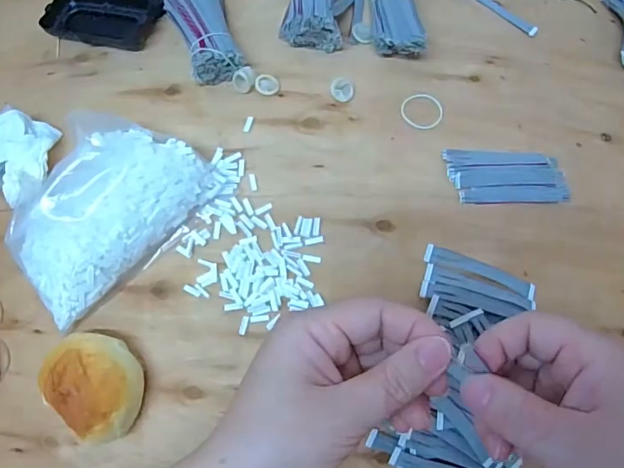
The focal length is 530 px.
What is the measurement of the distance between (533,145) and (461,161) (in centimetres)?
6.9

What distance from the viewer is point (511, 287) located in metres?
0.38

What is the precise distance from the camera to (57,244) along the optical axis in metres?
0.35

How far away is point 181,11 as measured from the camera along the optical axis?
410 millimetres

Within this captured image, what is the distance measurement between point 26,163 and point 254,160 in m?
0.18

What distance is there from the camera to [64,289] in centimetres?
35.5

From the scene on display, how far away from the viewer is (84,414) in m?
0.32

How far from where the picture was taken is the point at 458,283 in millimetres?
376

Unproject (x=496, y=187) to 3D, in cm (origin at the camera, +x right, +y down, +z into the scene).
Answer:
(14.3, -3.9, 39.4)

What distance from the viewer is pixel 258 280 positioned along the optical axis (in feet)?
1.25

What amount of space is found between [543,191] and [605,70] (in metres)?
0.15

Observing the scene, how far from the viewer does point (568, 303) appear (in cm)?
37.6

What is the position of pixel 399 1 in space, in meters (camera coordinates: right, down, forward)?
(0.076, -0.192, 0.406)

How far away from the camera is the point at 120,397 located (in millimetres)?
332

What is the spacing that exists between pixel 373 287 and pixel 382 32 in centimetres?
20.4

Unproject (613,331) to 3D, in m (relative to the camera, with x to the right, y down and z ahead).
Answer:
(0.242, 0.066, 0.368)
